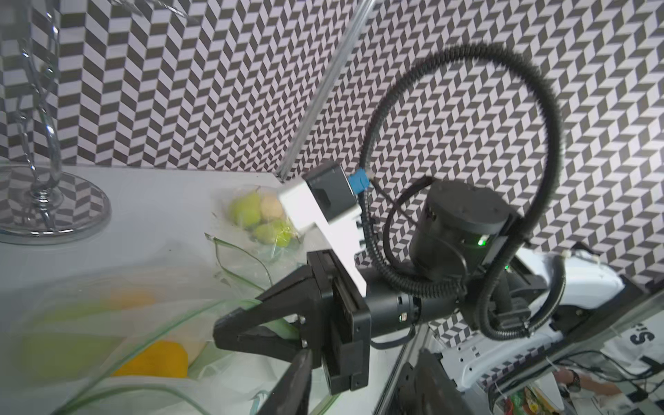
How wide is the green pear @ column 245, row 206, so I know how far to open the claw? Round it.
8 centimeters
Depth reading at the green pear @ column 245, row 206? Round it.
59 centimeters
